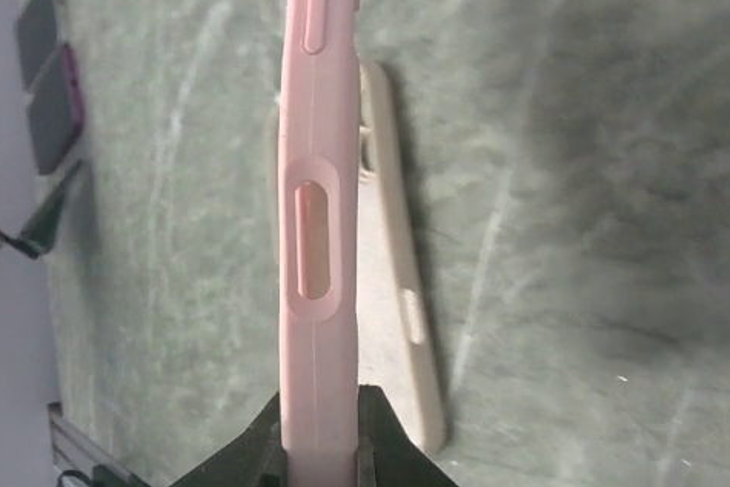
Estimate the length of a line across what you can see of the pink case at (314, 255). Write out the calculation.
Real span ≈ 1.2 cm
Opposite edges: (280, 255), (354, 256)
Span in pixels = √((354 − 280)² + (256 − 255)²) = 74 px
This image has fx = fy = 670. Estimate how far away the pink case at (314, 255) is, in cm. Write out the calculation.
Distance from the camera = focal length × real span / span in pixels = 670 × 1.2 / 74 = 10.9 cm
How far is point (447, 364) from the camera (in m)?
0.24
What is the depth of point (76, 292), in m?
0.63
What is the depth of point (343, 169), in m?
0.11
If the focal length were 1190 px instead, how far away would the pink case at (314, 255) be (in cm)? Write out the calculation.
Distance from the camera = focal length × real span / span in pixels = 1190 × 1.2 / 74 = 19.3 cm
